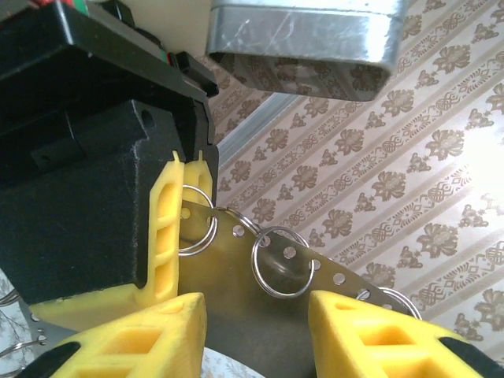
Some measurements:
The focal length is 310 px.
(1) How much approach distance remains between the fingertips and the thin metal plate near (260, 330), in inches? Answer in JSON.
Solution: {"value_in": 0.3}
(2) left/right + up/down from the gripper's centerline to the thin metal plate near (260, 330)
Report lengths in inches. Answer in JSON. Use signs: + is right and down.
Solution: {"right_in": 0.0, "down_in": 0.8}
